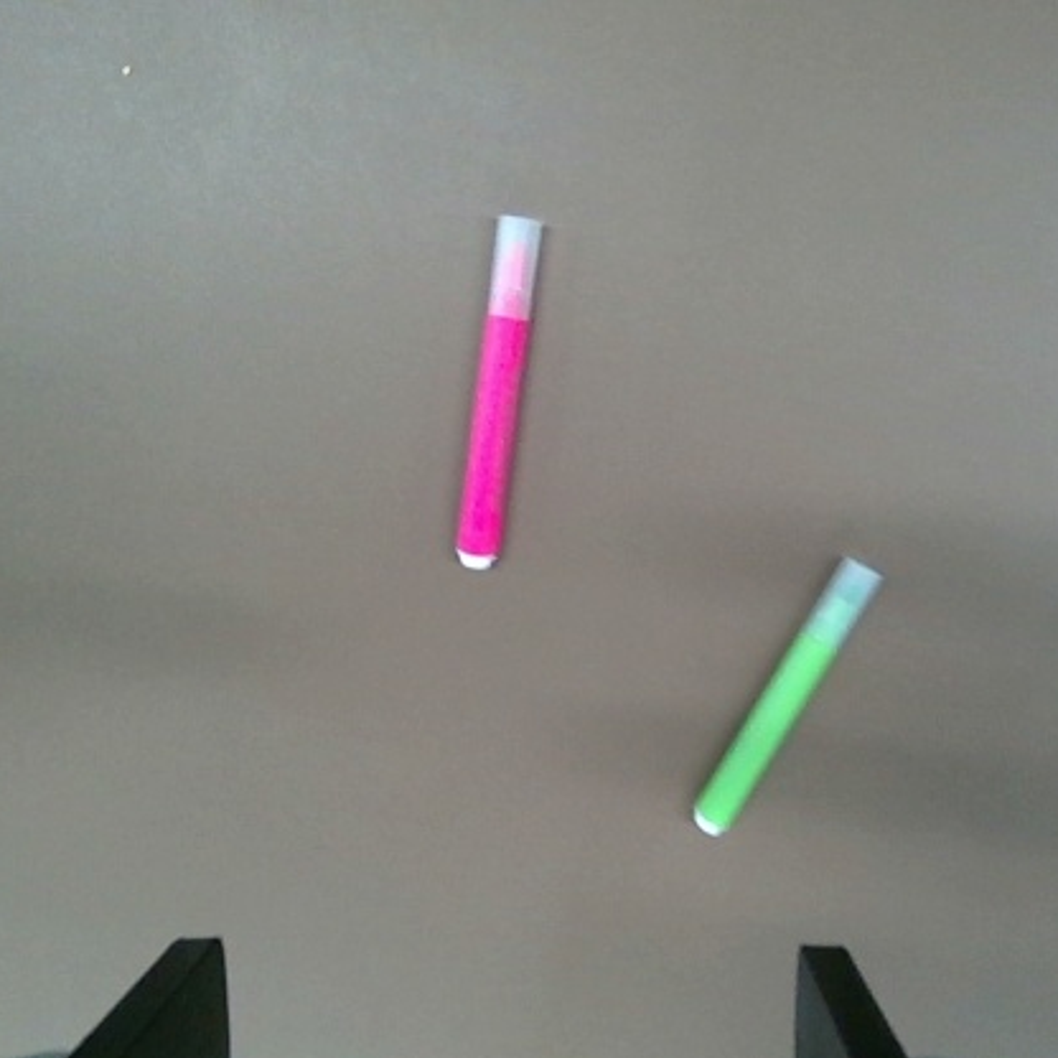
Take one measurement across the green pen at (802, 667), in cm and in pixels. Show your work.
Physical span ~ 13.2 cm
Edges: (705, 829), (864, 565)
Span in the image = sqrt((864 - 705)**2 + (829 - 565)**2) = 308 px
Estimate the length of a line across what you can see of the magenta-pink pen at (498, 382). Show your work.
Physical span ~ 13.3 cm
Edges: (475, 569), (520, 218)
Span in the image = sqrt((520 - 475)**2 + (569 - 218)**2) = 354 px
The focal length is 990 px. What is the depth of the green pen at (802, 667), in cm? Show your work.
Depth = focal length * physical span / span in the image = 990 * 13.2 / 308 = 42.4 cm
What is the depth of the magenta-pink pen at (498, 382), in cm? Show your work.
Depth = focal length * physical span / span in the image = 990 * 13.3 / 354 = 37.2 cm
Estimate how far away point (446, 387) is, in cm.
38.2
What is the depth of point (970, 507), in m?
0.39
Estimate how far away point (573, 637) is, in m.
0.41
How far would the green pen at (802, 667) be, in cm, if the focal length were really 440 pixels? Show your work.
Depth = focal length * physical span / span in the image = 440 * 13.2 / 308 = 18.9 cm
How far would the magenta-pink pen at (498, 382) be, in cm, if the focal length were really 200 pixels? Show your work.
Depth = focal length * physical span / span in the image = 200 * 13.3 / 354 = 7.5 cm
